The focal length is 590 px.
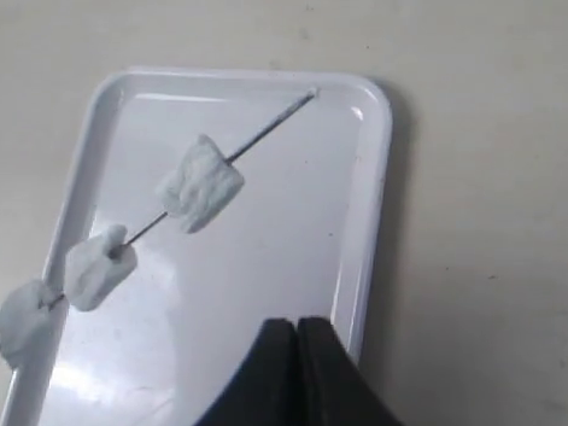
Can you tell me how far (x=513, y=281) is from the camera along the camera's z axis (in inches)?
11.15

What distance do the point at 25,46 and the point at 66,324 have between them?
207mm

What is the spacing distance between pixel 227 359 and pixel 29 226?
165 millimetres

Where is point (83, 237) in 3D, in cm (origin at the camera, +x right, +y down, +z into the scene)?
(-12.3, 1.5, 36.9)

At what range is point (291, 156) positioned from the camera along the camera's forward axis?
33.7cm

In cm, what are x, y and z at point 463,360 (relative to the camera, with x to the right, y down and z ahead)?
(8.5, 7.0, 28.2)

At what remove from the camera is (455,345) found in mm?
285

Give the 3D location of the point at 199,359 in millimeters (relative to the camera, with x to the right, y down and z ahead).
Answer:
(-45, 79, 324)

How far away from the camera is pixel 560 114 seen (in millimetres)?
296

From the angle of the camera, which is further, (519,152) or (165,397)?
(165,397)

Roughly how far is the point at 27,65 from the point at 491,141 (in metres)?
0.320

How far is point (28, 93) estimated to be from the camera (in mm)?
419

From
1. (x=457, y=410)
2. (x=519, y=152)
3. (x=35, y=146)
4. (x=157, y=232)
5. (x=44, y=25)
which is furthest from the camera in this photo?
(x=44, y=25)

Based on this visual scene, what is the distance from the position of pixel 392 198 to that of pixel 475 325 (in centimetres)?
7.6

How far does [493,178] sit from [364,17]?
0.405ft

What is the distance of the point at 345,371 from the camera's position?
0.094m

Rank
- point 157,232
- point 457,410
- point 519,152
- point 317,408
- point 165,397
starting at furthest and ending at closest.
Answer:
1. point 157,232
2. point 165,397
3. point 519,152
4. point 457,410
5. point 317,408

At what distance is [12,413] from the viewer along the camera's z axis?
0.345 meters

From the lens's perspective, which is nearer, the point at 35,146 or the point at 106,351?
the point at 106,351

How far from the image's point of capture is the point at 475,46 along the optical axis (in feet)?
1.048

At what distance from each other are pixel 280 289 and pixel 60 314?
0.138m

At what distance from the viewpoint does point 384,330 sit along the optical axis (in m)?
0.297
